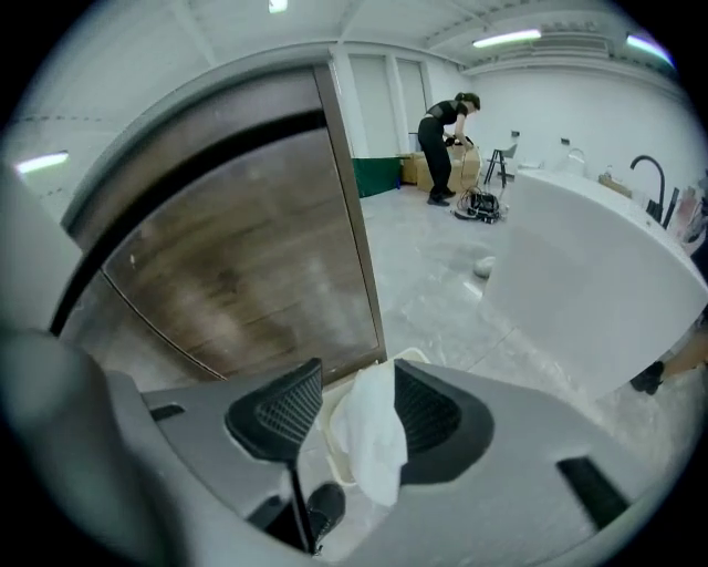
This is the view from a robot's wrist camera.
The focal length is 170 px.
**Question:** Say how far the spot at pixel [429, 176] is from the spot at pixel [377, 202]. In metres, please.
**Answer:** 0.868 m.

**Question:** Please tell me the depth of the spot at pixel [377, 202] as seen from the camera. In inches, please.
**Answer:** 88.8 in.

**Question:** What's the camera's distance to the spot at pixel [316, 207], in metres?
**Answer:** 0.199 m.

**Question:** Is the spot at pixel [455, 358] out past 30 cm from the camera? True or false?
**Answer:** True.

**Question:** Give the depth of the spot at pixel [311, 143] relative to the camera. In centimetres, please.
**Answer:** 15.4 cm.

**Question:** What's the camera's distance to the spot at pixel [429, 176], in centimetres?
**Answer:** 209.1 cm.

